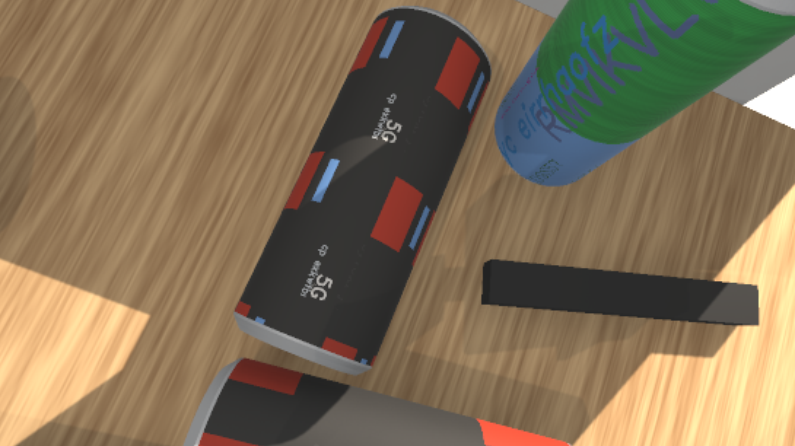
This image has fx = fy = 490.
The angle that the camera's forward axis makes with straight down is 14°.
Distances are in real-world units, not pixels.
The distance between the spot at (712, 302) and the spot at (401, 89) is 16.7 cm.
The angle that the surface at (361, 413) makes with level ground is 51°.
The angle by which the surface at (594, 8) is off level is 90°.
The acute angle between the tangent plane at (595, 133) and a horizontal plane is 90°.
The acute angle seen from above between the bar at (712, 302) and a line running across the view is 5°.
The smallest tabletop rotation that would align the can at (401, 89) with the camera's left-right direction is 67°.
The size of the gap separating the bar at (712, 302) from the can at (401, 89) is 3.2 cm.
